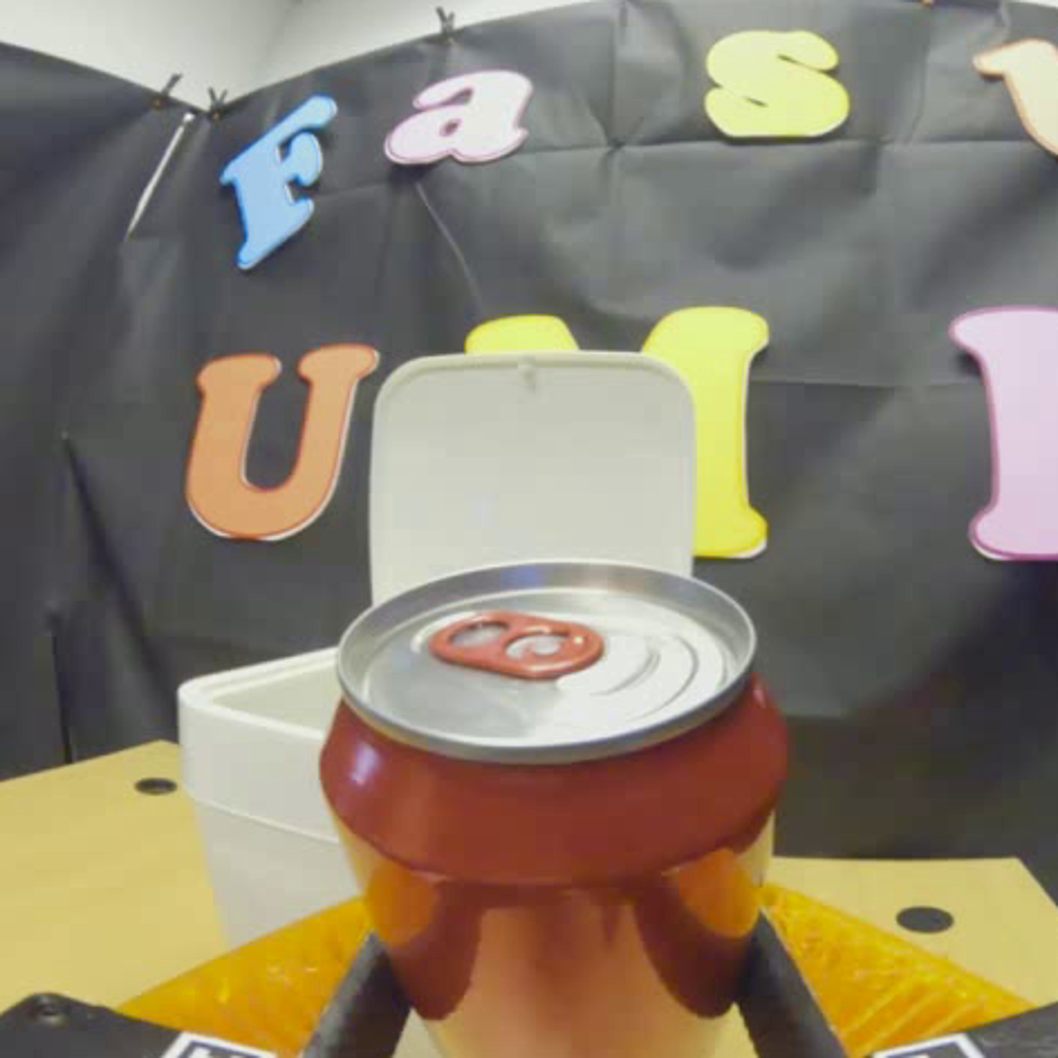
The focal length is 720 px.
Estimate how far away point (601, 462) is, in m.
0.402
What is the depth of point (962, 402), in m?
0.652
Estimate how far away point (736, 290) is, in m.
0.749
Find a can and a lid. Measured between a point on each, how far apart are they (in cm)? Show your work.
Can: at (557, 752), depth ≈ 7.6 cm
Lid: at (527, 662), depth ≈ 9.1 cm
Difference across the image ≈ 1.0 cm
Depth difference = 9.1 - 7.6 = 1.5 cm
Total distance = √(difference across the image² + depth difference²) = √(1.0² + 1.5²) = 1.8 cm
